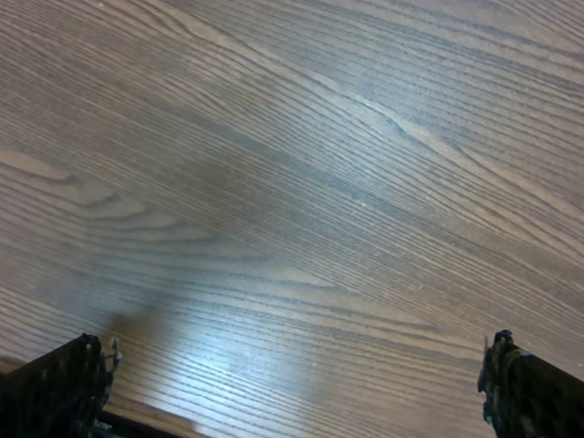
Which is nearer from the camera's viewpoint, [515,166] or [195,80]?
[195,80]

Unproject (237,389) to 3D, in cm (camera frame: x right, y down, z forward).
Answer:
(-5.3, 16.7, 38.6)

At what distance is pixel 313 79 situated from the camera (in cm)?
33.5

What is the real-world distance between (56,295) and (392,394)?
334 mm

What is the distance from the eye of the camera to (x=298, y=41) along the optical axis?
0.33 meters

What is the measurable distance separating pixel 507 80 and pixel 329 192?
186 millimetres

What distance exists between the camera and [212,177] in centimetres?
34.7

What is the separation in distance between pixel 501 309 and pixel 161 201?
340 mm

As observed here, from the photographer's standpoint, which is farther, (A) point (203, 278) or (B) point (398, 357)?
(B) point (398, 357)

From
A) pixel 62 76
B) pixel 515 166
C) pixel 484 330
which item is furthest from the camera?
pixel 484 330

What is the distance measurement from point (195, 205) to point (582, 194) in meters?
0.36

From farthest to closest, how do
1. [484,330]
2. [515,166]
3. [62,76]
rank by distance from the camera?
[484,330] > [515,166] > [62,76]

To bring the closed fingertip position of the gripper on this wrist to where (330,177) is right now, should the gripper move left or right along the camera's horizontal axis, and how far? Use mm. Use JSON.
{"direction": "right", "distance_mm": 33}

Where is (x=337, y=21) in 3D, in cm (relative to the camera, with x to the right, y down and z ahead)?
(3.8, -16.5, 32.8)

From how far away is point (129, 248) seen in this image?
1.165 ft

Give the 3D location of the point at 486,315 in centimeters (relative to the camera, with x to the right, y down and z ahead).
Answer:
(19.1, 9.5, 38.3)

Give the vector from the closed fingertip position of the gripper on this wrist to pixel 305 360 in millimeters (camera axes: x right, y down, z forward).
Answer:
(12, 104, 288)

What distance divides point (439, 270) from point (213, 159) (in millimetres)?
233

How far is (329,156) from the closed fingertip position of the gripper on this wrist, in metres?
0.27

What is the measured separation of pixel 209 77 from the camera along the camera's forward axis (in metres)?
0.33

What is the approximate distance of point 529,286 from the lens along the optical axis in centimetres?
37.9

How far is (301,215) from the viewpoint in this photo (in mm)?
357

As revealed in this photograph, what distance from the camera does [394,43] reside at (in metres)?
0.33

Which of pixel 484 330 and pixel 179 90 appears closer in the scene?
pixel 179 90

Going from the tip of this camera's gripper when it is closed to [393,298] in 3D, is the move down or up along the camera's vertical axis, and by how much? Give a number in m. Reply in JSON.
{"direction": "down", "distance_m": 0.042}

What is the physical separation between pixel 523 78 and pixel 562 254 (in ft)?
0.57

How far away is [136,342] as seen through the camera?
14.65 inches
